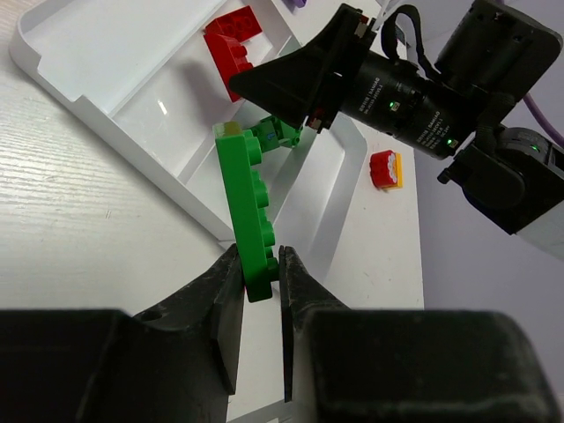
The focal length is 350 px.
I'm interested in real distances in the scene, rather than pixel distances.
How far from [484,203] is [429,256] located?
1.840ft

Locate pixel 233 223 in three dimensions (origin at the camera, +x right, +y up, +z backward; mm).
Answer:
(-15, -3, -126)

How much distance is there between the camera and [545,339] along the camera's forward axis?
2.072 ft

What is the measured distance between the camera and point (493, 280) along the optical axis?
69.5cm

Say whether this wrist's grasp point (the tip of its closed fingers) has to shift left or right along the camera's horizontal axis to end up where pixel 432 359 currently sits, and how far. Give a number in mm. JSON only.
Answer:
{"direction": "right", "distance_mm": 19}

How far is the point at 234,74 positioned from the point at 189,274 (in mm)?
196

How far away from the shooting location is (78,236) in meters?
0.269

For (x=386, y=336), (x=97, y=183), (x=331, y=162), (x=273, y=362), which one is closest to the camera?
(x=386, y=336)

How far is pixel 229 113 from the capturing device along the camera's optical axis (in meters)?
0.387

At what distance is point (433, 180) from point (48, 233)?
76.2cm

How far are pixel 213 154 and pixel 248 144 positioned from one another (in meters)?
0.257

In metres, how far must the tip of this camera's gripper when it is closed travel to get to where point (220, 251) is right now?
0.224

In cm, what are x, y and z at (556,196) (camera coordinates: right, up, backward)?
(20.3, 1.4, -24.7)

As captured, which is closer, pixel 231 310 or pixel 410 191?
pixel 231 310

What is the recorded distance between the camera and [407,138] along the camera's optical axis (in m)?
0.297

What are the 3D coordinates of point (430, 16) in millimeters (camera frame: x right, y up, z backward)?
(346, 443, -764)

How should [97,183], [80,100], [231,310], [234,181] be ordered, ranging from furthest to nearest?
[97,183], [80,100], [234,181], [231,310]

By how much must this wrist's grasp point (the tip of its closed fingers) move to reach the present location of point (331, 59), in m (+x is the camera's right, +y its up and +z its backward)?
(0.049, 0.138, -0.118)

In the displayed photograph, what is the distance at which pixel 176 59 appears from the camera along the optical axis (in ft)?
1.134

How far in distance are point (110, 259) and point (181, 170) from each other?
0.346ft

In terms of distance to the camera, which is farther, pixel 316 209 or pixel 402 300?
pixel 402 300

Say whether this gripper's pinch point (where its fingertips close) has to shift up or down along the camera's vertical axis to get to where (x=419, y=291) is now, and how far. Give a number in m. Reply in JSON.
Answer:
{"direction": "down", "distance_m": 0.143}

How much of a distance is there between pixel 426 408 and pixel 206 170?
34.7 cm

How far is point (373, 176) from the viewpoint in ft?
2.022

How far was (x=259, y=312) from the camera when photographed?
396mm

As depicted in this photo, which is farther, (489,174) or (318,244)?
(318,244)

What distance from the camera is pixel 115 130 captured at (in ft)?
0.878
